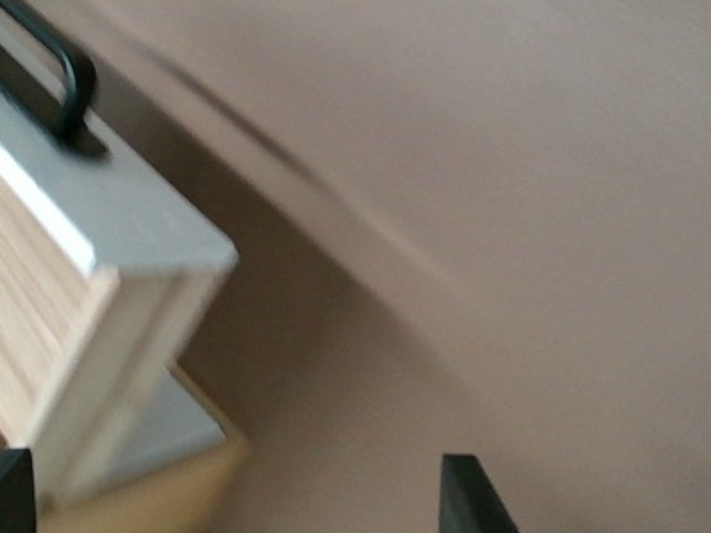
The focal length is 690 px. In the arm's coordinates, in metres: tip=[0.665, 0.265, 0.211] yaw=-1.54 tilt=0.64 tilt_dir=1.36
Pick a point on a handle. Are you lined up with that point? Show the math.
Handle: pixel (63, 118)
Where the gripper would land if lowered vertically: (516, 345)
Offset right in the image ≈ -0.159 m
Offset up in the image ≈ 0.110 m
Image right, in the arm's axes = (cos(yaw), sin(yaw)) = (cos(-1.54), sin(-1.54)) = (0.031, -1.000)
Image up, in the arm's axes = (-sin(yaw), cos(yaw)) = (1.000, 0.031)
Move = offset right × image right + offset up × image up = -0.159 × (0.031, -1.000) + 0.110 × (1.000, 0.031) = (0.105, 0.162) m
Goal = tip + move = (0.665, 0.265) + (0.105, 0.162) = (0.770, 0.427) m
Distance to move = √(0.105² + 0.162²) = 0.193 m
Lined up (within 0.02 m)? 0.193 ≥ 0.02, so no
